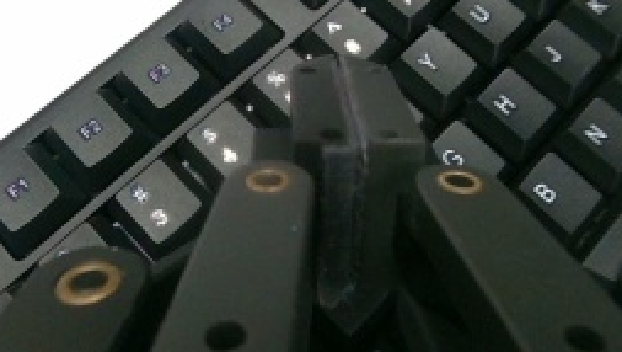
the keyboard at [542, 6] depth estimate (cm): 12.8
camera depth of the surface at [205, 195] (cm): 11.0
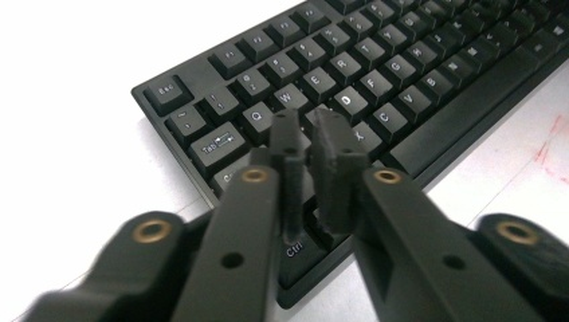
the surface at [124, 213] depth estimate (cm): 13.6
camera depth of the surface at [114, 130] (cm): 15.5
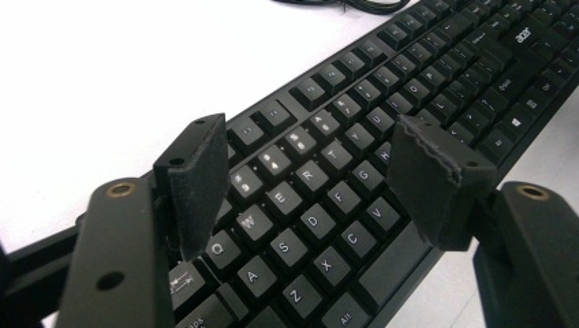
the black keyboard at [381, 103] depth estimate (cm): 18.6
camera depth of the surface at [418, 310] (cm): 14.9
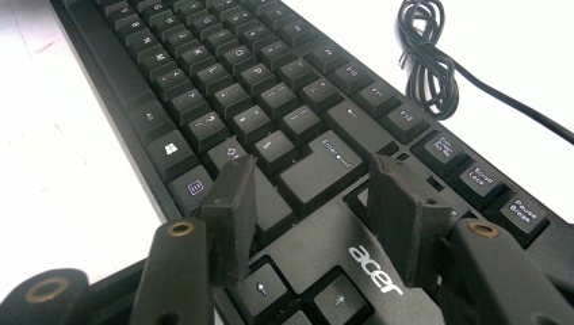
the keyboard at [224, 75] depth estimate (cm): 15.5
camera depth of the coil at [423, 61] (cm): 18.2
